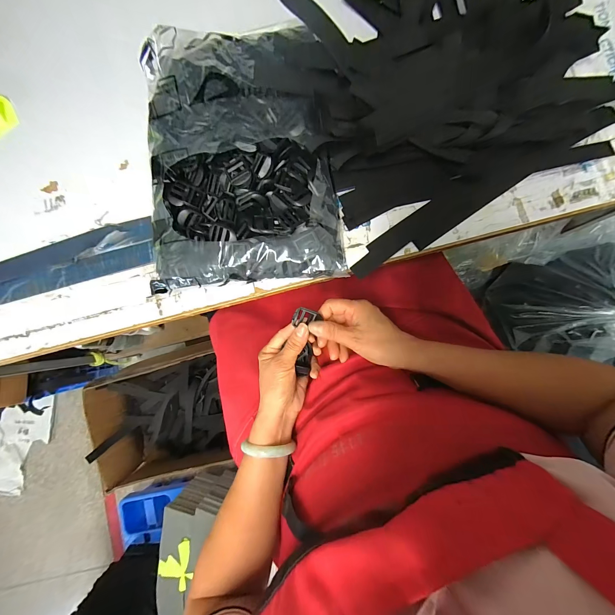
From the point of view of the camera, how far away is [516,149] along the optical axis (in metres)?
0.366

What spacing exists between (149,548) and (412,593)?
123.8 centimetres

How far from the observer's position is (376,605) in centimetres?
15.6

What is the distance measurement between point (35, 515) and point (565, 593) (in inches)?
75.12

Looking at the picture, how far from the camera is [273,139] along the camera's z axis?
359 millimetres

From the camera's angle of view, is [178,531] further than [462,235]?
Yes

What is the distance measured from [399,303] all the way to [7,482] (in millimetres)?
1693

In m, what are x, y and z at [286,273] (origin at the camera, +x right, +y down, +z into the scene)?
(-0.030, -0.048, 0.371)

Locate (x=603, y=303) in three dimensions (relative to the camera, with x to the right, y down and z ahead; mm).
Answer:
(613, -9, 551)

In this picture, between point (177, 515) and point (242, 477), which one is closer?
point (242, 477)

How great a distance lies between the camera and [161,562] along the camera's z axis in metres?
0.766

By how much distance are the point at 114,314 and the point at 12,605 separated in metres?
1.613

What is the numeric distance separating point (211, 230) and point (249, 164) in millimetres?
106

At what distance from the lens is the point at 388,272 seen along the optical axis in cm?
45.9

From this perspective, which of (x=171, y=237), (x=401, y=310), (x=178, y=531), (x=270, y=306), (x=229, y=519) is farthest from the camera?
(x=178, y=531)

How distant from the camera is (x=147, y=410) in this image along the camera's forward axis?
2.627 ft

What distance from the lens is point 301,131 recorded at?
36.2 centimetres

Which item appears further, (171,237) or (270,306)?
(270,306)

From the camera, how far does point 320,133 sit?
358 mm

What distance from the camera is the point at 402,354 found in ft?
0.994

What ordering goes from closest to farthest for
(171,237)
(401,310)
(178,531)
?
(171,237) < (401,310) < (178,531)

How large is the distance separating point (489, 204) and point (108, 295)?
593 millimetres

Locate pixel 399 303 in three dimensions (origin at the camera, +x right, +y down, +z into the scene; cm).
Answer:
(14.9, -0.7, 43.0)
